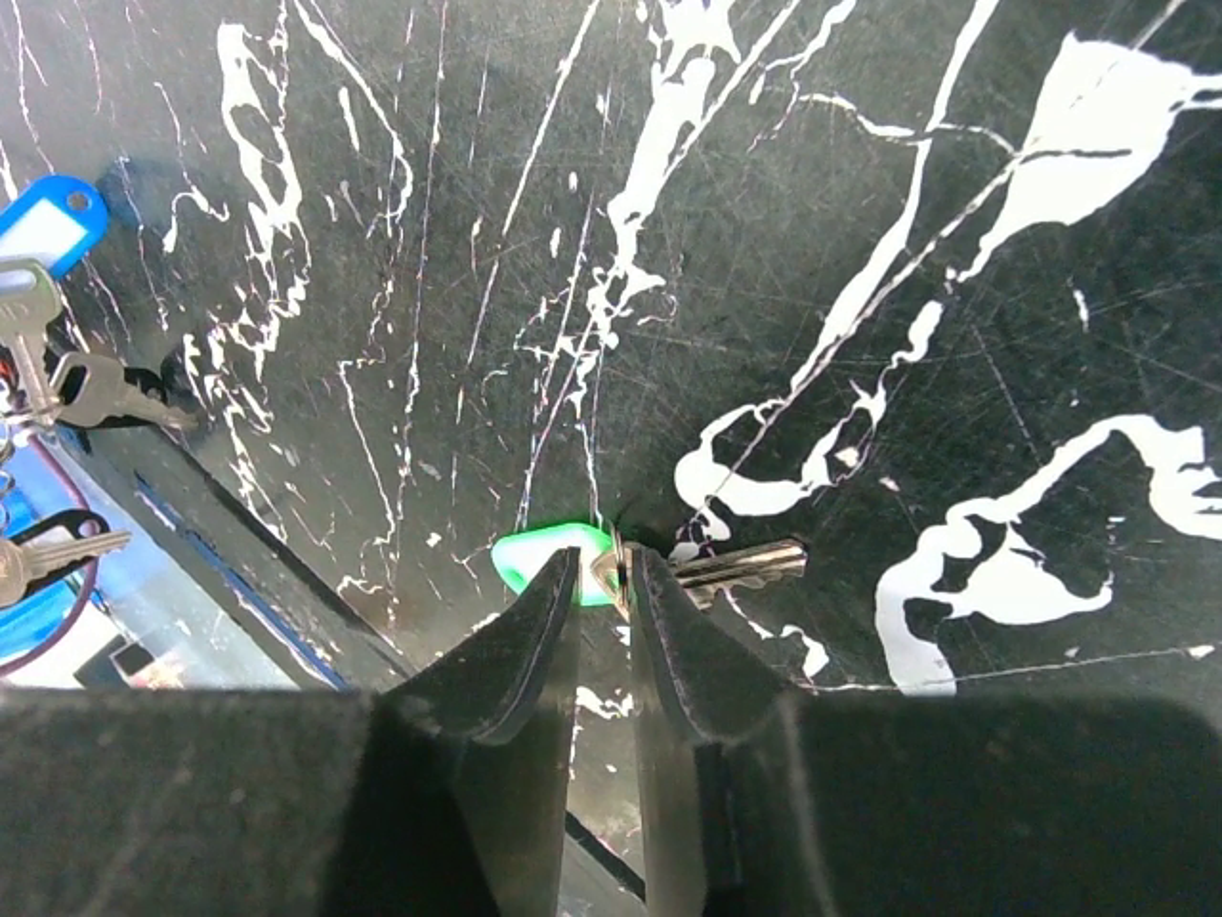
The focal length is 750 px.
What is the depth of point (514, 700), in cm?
7.5
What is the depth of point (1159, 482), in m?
0.089
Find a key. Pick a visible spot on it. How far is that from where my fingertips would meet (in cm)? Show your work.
Where the fingertips would meet: pixel (604, 566), depth ≈ 14.9 cm
Key: pixel (31, 306), depth ≈ 23.5 cm
Forward = object depth − fingertip depth = 23.5 − 14.9 = 8.6 cm
Right of the fingertips ≈ -18.3 cm
Down from the fingertips ≈ -7.0 cm
Distance = √(forward² + right² + down²) = √(8.6² + (-18.3)² + (-7.0)²) = 21.4 cm
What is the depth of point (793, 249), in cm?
10.2
